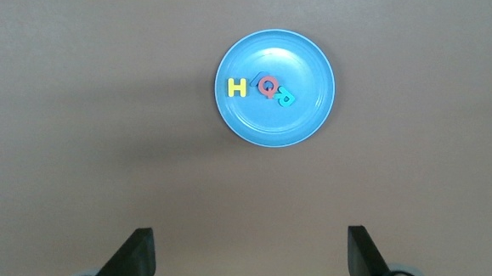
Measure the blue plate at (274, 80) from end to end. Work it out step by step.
Physical size ≈ 19.7 cm
Edges: (215, 88), (334, 88)
Size in pixels = 334 - 215 = 119 px
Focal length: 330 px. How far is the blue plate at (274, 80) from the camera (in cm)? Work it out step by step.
Depth = focal length × physical size / size in pixels = 330 × 19.7 / 119 = 54.6 cm
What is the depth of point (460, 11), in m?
0.542
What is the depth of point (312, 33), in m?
0.546
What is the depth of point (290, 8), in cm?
53.6
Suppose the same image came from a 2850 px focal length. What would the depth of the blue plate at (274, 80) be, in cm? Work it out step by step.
Depth = focal length × physical size / size in pixels = 2850 × 19.7 / 119 = 471.8 cm
